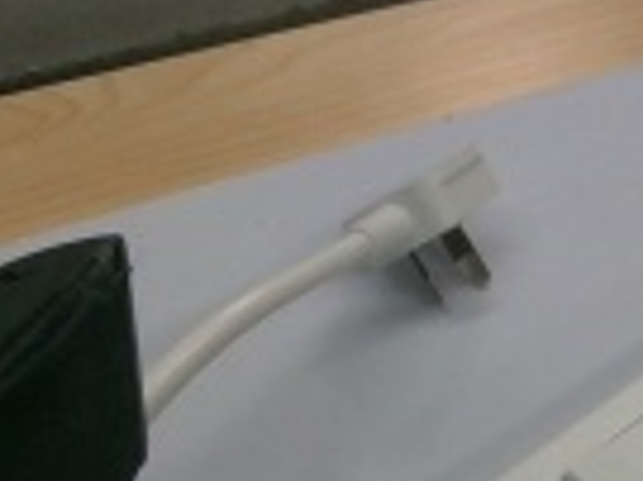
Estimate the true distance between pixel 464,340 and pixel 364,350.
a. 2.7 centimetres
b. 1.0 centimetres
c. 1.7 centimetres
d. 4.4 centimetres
a.
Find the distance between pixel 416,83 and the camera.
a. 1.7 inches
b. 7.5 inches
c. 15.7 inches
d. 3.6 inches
c.
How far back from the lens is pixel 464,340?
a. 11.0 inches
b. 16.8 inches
a.
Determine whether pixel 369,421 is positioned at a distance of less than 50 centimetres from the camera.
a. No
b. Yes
b.
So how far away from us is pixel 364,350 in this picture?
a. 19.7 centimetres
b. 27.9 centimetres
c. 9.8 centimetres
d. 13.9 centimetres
b.
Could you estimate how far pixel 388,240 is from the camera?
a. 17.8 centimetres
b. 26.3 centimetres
b.
